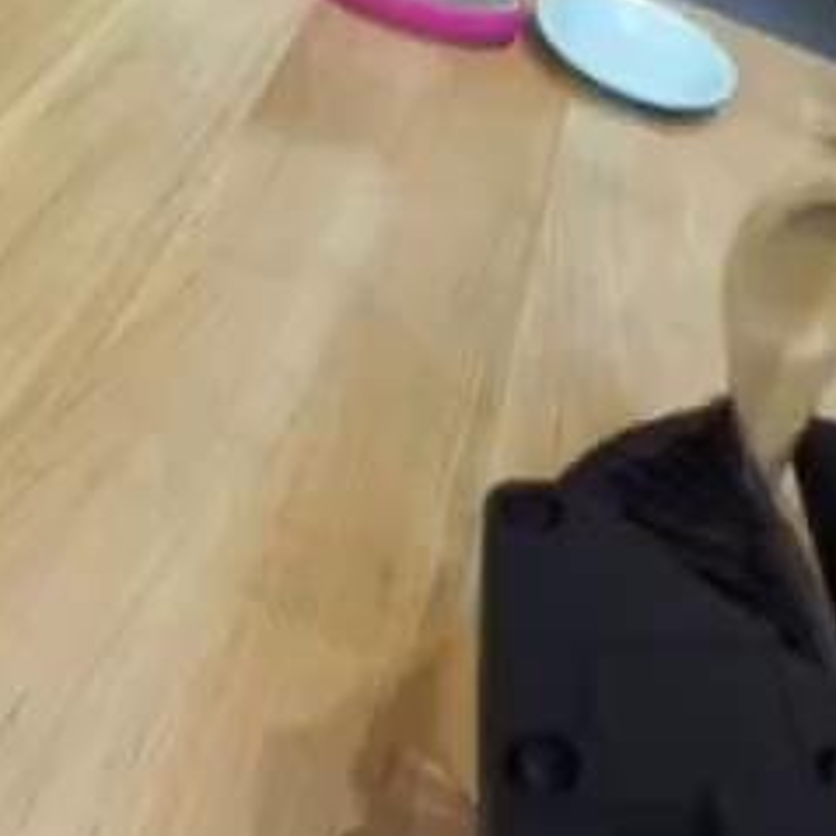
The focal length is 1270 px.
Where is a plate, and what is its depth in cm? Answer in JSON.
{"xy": [645, 54], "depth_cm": 47.3}
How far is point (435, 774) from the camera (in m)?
0.232
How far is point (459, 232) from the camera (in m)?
0.359
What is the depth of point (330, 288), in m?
0.322
